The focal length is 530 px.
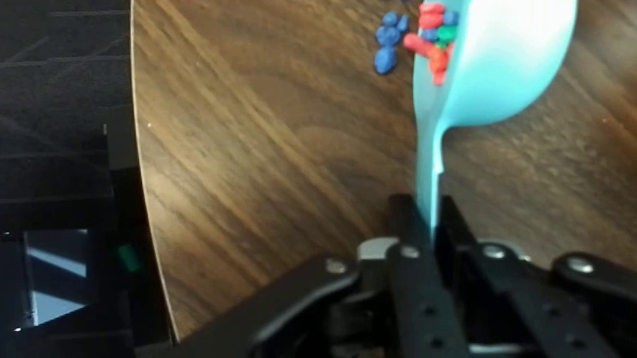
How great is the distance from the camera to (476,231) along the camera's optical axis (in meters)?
0.177

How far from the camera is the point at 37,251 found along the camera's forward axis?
58.2 centimetres

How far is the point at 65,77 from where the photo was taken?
115.9 cm

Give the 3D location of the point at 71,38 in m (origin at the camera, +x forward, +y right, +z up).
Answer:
(1.168, -0.543, 0.311)

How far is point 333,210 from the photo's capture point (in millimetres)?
177

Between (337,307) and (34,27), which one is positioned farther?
(34,27)

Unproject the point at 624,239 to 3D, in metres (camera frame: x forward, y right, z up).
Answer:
(0.179, 0.105, -0.021)

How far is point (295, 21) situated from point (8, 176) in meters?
1.157

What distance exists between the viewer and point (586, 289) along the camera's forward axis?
0.113m

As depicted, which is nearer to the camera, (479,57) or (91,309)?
(479,57)

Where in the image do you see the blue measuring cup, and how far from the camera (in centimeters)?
(513, 37), 13.6 centimeters

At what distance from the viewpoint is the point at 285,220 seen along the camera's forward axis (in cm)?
17.6

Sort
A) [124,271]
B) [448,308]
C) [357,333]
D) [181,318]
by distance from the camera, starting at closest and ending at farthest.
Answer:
[448,308] → [357,333] → [181,318] → [124,271]

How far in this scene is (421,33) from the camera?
164 mm

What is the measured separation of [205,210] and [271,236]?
0.077 feet

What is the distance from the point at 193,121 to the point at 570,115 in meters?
0.129

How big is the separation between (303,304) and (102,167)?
1136mm

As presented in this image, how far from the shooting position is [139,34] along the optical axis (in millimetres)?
179
